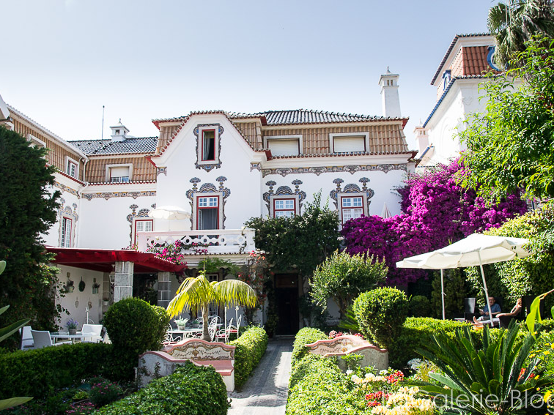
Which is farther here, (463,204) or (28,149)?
(463,204)

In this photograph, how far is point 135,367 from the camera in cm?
882

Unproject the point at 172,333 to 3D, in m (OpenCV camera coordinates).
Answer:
(-3.22, 3.89, 14.16)

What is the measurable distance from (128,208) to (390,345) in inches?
639

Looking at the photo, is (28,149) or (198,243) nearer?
(28,149)

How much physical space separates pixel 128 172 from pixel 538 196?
61.5 feet

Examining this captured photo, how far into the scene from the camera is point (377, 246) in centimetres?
1855

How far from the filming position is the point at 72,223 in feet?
70.9

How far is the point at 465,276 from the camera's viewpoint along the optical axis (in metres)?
16.1

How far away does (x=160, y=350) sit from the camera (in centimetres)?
933

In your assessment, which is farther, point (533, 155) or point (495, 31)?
point (495, 31)

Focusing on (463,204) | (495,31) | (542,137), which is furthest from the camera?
(463,204)

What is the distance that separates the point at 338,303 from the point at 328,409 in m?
9.53

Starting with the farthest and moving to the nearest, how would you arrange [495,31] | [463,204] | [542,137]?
1. [463,204]
2. [495,31]
3. [542,137]

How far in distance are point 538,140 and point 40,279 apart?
10.3 meters

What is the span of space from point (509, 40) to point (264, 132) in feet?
37.7

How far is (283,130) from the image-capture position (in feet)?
71.6

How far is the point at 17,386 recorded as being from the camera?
6766 mm

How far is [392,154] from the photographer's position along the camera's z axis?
20.6 metres

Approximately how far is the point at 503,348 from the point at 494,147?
16.6 feet

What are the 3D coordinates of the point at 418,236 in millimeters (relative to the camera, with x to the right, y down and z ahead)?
(5589, 1133, 18280)

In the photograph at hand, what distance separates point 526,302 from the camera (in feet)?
37.1

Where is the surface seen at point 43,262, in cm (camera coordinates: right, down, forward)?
(-490, 115, 962)
